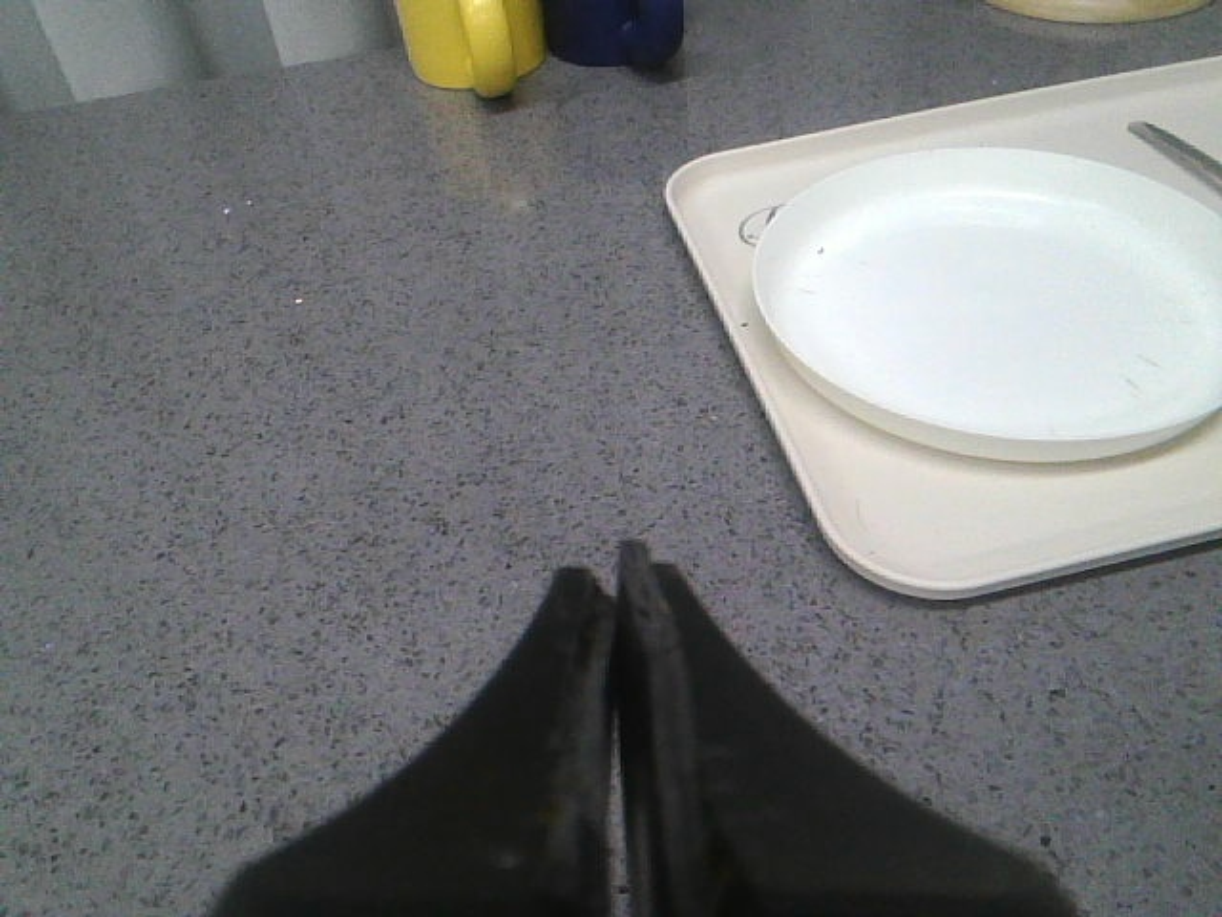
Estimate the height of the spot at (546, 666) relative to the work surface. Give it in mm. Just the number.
158
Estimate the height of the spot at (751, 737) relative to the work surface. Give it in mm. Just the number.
164
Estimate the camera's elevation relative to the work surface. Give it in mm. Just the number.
238
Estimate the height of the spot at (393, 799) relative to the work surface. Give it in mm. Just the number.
172
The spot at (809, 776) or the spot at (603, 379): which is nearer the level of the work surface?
spot at (603, 379)
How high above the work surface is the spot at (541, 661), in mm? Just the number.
157
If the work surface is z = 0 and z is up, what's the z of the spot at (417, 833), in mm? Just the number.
176
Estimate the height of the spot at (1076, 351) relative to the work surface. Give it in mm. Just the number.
0
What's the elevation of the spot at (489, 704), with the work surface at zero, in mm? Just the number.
162
